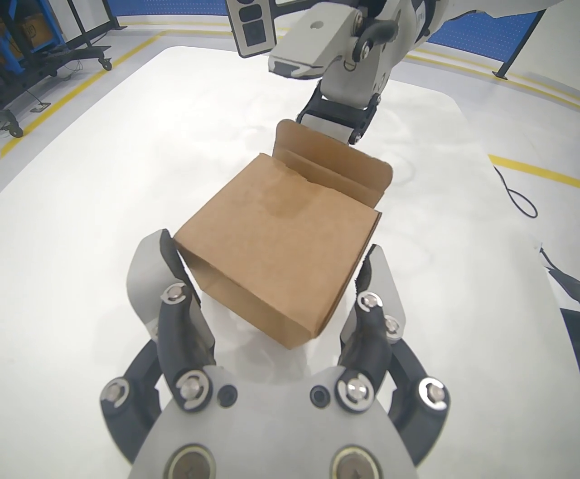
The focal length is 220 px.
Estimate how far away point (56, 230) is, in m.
0.187
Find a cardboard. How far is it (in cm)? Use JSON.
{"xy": [277, 246], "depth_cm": 10.9}
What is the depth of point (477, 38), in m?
2.013
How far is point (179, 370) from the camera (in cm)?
6.2
